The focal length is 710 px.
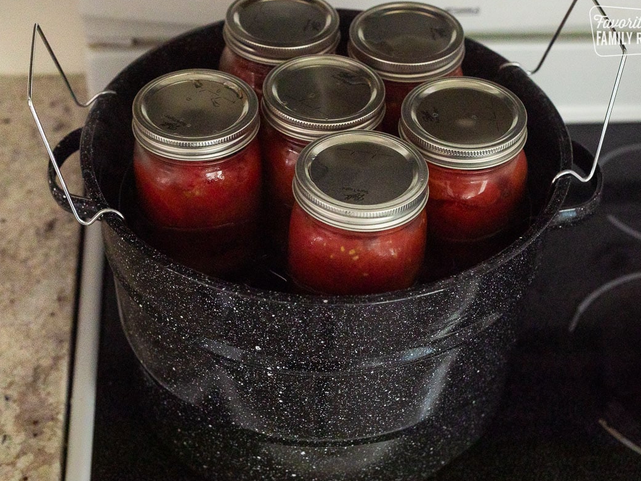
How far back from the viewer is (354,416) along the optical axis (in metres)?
0.49

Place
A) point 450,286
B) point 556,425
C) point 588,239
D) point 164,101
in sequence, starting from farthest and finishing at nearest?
1. point 588,239
2. point 556,425
3. point 164,101
4. point 450,286

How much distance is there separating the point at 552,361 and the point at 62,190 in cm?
47

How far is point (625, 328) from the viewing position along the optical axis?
699 mm

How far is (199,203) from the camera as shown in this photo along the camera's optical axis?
504mm

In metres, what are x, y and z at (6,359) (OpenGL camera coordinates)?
(-0.27, -0.10, -0.62)

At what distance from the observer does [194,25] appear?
0.70 m

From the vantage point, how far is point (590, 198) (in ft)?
1.70

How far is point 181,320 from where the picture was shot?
0.46 m

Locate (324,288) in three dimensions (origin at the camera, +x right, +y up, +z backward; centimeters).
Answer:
(0, -3, -48)

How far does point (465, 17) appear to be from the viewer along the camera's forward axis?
0.72 meters

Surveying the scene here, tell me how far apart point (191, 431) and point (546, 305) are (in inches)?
14.9

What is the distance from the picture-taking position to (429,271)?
1.80 feet

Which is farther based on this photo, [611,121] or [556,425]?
[611,121]

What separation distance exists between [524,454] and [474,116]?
30 cm

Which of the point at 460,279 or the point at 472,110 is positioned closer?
the point at 460,279

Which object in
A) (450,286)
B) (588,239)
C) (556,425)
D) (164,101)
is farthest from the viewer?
(588,239)

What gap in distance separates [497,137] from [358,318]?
0.17 metres

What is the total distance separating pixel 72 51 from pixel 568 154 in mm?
628

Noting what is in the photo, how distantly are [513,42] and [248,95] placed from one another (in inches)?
14.6

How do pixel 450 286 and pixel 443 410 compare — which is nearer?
pixel 450 286

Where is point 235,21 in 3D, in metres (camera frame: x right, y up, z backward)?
(-0.07, 0.18, -0.57)

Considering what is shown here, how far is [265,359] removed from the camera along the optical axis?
45cm
